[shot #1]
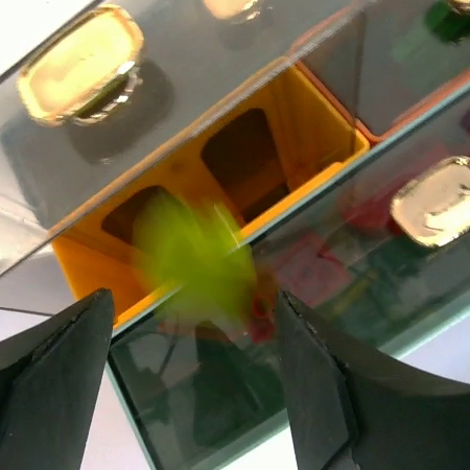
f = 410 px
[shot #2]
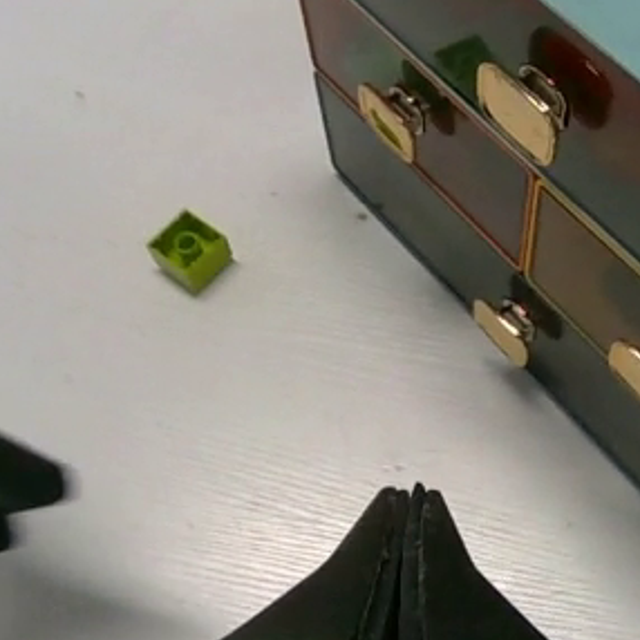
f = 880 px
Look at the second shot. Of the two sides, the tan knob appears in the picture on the right.
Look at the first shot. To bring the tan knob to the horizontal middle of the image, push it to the right.
